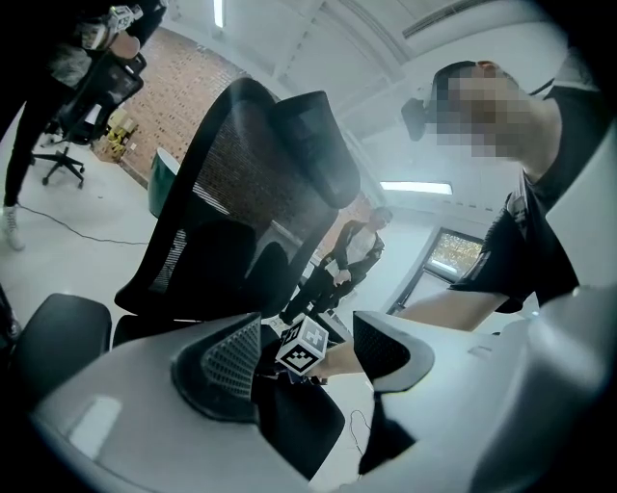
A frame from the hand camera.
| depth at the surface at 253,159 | 27 cm |
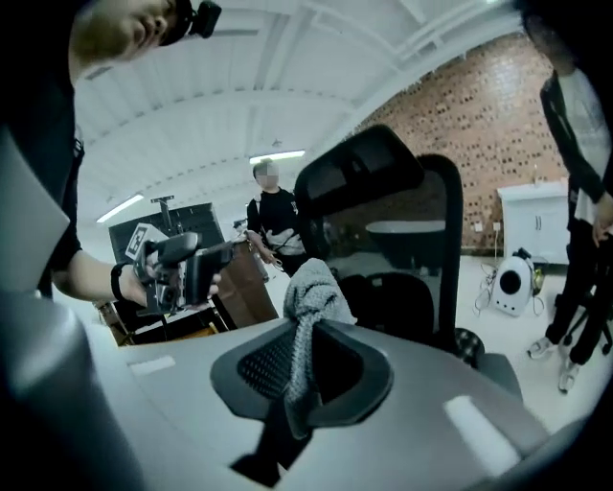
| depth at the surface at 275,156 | 257 cm |
